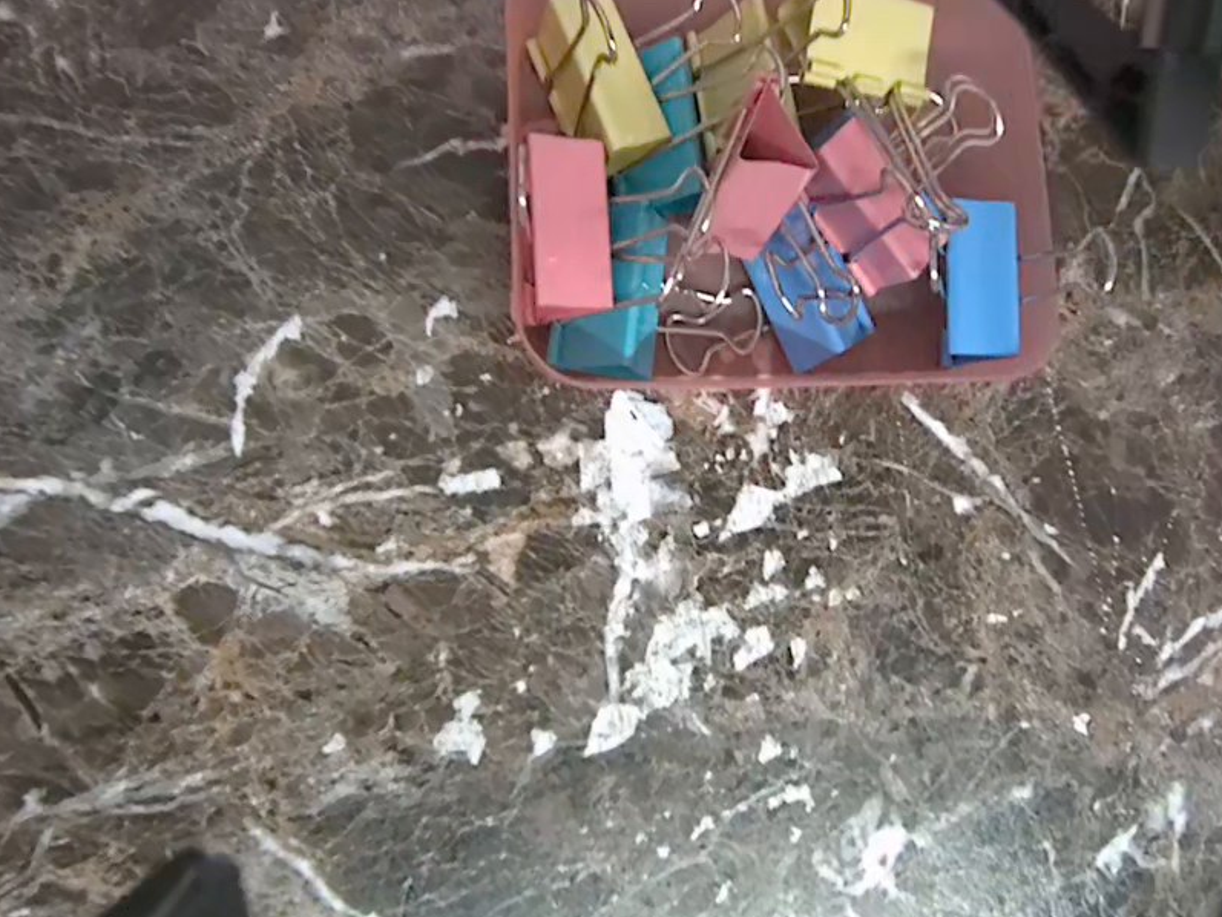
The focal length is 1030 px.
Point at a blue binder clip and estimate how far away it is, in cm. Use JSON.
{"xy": [986, 246], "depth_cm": 35.3}
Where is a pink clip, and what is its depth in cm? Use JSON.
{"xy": [568, 221], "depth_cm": 31.3}
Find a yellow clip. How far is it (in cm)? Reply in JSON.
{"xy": [588, 62], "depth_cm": 32.4}
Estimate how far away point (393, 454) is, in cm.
31.9
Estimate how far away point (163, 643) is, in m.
0.292
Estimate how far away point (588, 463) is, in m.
0.335
